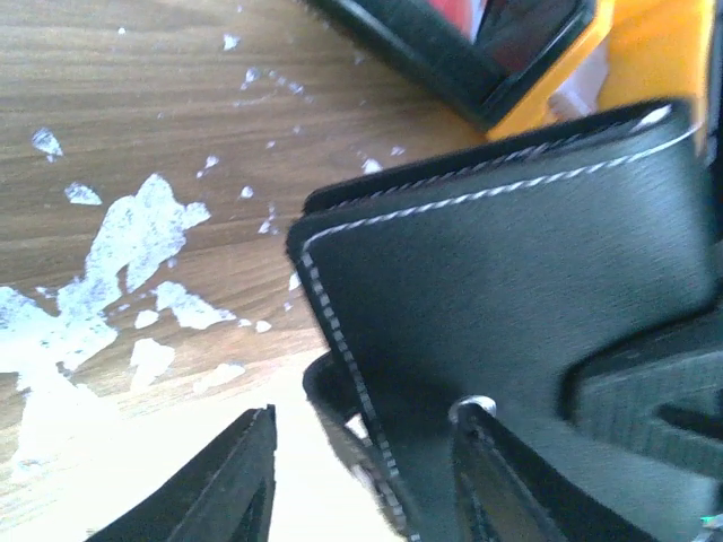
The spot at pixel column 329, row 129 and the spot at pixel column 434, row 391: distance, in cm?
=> About 15.5 cm.
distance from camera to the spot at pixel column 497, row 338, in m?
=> Maybe 0.084 m.
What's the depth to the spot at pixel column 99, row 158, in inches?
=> Estimated at 6.1 in.
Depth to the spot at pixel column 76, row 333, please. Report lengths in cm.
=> About 14.7 cm from the camera.
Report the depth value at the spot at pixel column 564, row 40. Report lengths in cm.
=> It's roughly 19.9 cm from the lens.
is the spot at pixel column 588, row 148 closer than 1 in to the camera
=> no
